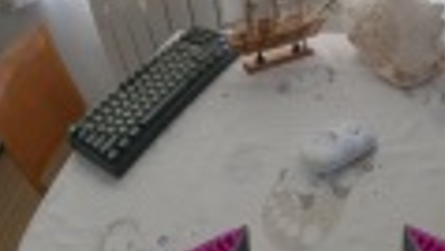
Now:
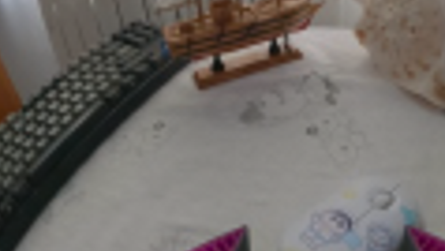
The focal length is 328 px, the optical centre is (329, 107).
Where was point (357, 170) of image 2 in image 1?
[343, 117]
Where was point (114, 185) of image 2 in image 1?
[200, 128]
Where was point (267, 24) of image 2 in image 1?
[292, 33]
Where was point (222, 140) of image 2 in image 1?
[266, 102]
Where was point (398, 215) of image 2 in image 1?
[360, 136]
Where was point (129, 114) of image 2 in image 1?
[203, 88]
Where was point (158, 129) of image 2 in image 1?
[225, 97]
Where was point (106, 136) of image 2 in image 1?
[190, 102]
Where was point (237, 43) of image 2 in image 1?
[274, 45]
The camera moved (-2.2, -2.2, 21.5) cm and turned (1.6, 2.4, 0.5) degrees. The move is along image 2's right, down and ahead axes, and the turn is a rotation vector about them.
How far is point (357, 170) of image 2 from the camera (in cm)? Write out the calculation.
Match in image 1: (343, 117)
Lens distortion: small
With the camera's turn undone = (343, 117) rotated by (-1.6, -2.4, -0.5) degrees = (329, 126)
Shift in y = 126 - 170 = -44 px
Pixels from centre = 126 - 107 = 19 px
Depth = (focal length · move down - pixels from centre · move ahead) / shift = (328 · (-2.2) - 19 · 21.5) / (-44) = (-721.6 - 408.5) / (-44) = -1130.1 / (-44) = 25.7 cm
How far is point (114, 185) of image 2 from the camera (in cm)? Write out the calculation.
Match in image 1: (200, 128)
Lens distortion: too large to triangulate
Depth ≈ 23.1 cm
